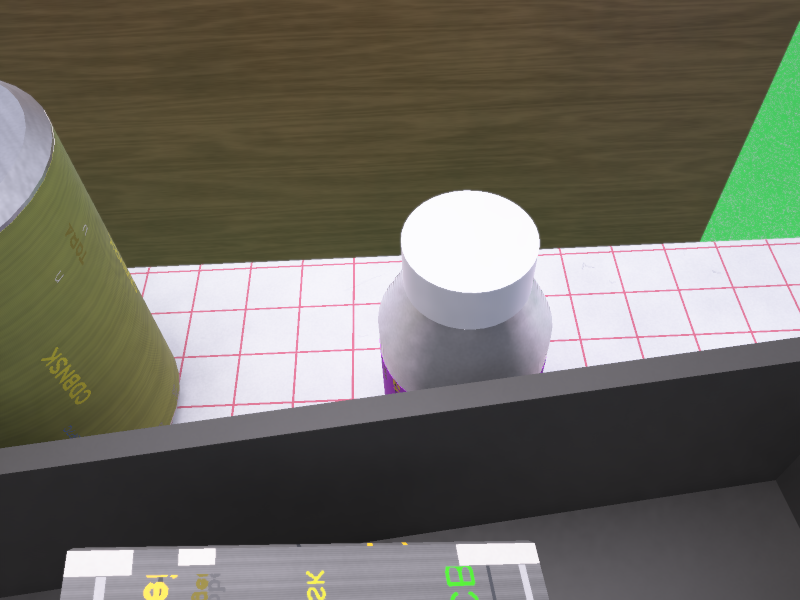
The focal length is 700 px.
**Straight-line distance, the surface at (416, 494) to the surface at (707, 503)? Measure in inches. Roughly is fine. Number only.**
4

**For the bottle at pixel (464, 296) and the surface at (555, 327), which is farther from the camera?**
surface at (555, 327)

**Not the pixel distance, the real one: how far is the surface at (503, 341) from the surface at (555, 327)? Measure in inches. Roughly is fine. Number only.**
4

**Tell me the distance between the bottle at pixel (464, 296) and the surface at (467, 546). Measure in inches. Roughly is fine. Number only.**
2

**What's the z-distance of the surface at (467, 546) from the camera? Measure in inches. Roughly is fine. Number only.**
5

